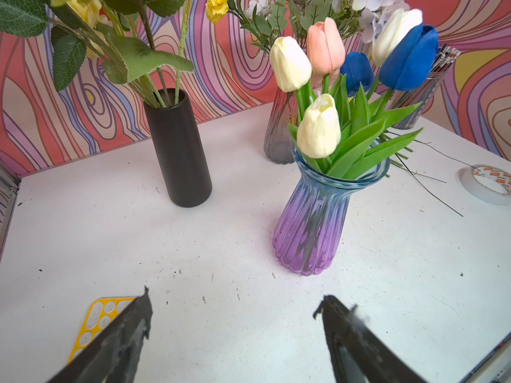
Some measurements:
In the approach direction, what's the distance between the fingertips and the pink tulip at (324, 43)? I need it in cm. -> 17.0 centimetres
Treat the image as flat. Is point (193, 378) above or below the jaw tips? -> below
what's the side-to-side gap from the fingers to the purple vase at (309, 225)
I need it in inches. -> right 4.0 inches
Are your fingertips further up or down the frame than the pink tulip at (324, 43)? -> down
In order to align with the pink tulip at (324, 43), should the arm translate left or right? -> right
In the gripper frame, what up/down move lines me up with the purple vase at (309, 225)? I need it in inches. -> down 3.3 inches
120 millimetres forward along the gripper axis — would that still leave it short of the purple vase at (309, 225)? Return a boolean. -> true
